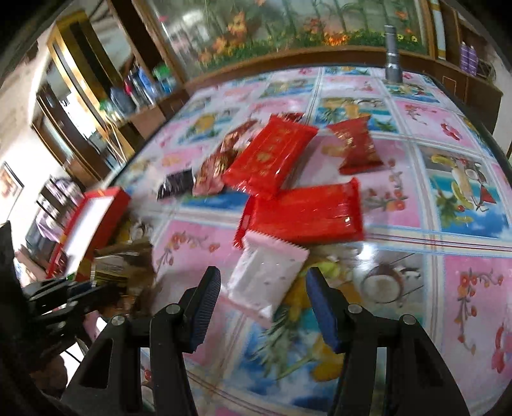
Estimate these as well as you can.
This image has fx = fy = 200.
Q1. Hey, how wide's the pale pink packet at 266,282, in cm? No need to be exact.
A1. 4 cm

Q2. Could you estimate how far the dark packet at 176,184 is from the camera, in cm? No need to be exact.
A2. 25 cm

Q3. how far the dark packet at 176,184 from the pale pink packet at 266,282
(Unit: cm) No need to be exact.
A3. 19 cm

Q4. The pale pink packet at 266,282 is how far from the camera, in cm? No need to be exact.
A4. 13 cm

